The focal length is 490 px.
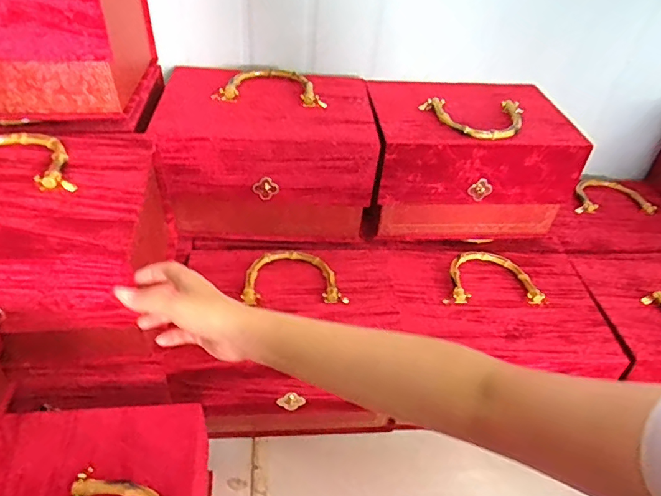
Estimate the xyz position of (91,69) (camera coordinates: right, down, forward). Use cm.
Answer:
(-27.3, -20.4, 55.9)

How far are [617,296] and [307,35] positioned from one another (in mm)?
630

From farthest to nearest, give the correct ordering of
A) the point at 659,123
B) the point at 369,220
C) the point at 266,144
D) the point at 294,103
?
the point at 659,123, the point at 369,220, the point at 294,103, the point at 266,144

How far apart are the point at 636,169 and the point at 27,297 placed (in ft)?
4.973

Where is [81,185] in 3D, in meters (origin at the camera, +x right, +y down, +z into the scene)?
(-0.266, -0.067, 0.523)

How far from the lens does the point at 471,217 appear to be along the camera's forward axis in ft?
2.495

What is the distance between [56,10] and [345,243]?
463 millimetres

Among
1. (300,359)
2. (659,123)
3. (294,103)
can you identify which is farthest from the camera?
(659,123)

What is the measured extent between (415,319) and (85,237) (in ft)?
1.365

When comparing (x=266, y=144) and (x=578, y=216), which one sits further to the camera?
(x=578, y=216)

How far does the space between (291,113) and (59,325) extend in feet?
1.299

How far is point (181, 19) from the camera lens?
0.733 meters

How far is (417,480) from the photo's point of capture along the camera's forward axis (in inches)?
25.58

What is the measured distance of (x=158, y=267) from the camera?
475 mm

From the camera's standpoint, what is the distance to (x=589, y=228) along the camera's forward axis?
0.856m

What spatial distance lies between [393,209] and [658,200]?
0.558 meters

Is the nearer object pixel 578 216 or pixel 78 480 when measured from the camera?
pixel 78 480

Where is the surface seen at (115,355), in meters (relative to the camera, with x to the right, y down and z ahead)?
(-0.248, 0.124, 0.563)

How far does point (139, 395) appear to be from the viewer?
0.596 metres

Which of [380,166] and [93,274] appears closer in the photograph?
[93,274]

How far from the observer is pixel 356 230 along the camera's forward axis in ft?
2.445

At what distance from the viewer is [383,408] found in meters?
0.396

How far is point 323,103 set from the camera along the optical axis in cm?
70.9
